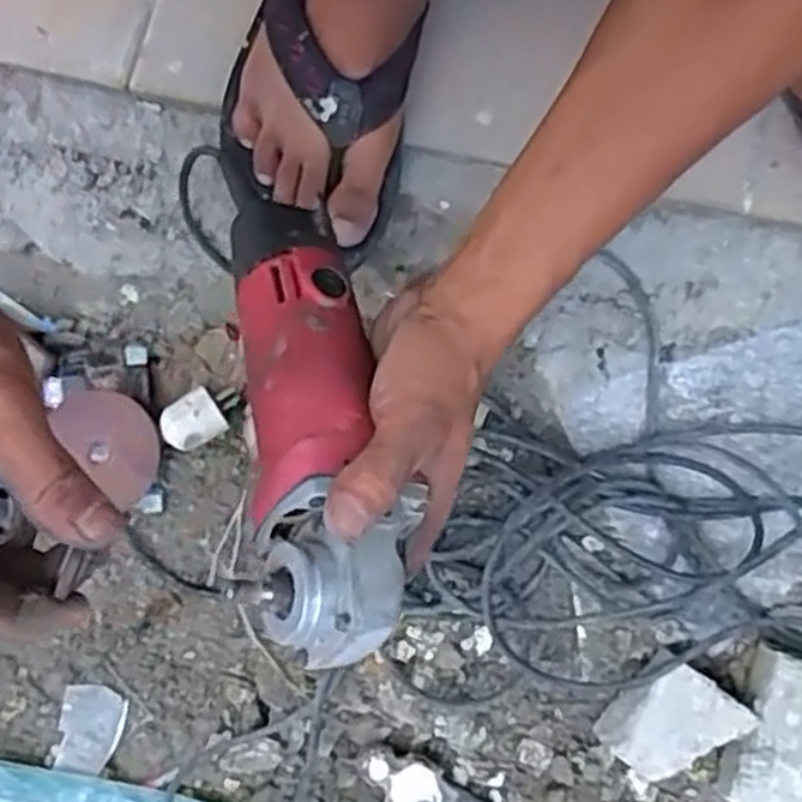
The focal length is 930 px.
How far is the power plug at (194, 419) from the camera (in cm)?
67.2
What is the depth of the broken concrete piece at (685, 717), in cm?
61.9
